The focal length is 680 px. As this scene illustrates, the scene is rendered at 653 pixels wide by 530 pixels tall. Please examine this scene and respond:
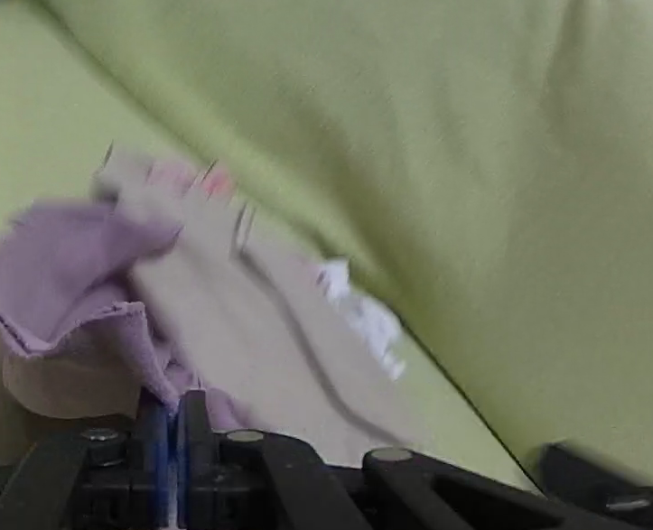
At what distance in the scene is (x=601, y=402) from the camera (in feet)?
2.152

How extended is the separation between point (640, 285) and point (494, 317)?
0.527 feet

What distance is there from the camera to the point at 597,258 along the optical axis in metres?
0.641

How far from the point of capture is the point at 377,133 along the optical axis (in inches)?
27.38

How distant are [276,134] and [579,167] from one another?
32.8 centimetres

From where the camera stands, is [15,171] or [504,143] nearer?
[15,171]

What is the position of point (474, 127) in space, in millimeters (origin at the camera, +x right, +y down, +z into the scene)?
(156, -138, 673)

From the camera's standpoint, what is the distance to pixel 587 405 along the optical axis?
0.662 metres

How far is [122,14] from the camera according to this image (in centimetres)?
74.2

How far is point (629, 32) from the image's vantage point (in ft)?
1.979

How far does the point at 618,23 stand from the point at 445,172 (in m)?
0.245

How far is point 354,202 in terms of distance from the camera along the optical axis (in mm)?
725

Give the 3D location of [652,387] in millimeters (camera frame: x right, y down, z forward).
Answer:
(346, 126, 633)

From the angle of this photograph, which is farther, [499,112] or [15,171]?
[499,112]

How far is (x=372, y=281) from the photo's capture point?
0.747 m

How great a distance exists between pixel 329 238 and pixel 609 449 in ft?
1.275

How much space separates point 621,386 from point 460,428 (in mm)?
178

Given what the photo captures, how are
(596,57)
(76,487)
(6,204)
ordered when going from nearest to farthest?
(76,487)
(6,204)
(596,57)

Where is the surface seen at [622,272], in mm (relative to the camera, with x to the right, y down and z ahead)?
(303, 9, 633)

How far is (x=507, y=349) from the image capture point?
69.1cm

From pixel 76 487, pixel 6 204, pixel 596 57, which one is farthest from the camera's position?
pixel 596 57

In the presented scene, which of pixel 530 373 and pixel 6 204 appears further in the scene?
pixel 530 373

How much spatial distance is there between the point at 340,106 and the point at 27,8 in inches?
16.83
